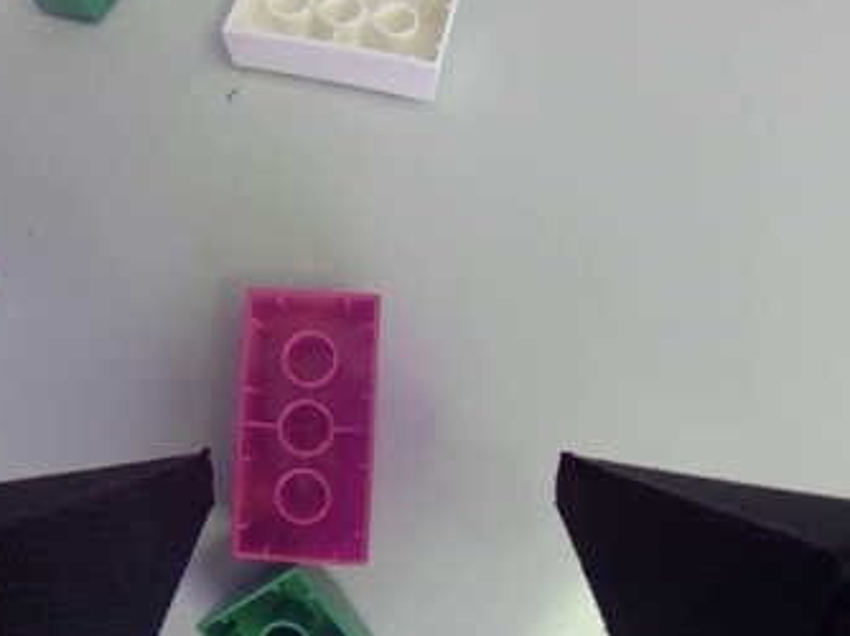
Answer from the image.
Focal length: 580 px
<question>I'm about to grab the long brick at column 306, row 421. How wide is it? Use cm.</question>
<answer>roughly 3.1 centimeters</answer>
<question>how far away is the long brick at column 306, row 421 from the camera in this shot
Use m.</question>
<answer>roughly 0.131 meters</answer>
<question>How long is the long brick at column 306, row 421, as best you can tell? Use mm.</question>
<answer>roughly 64 millimeters</answer>
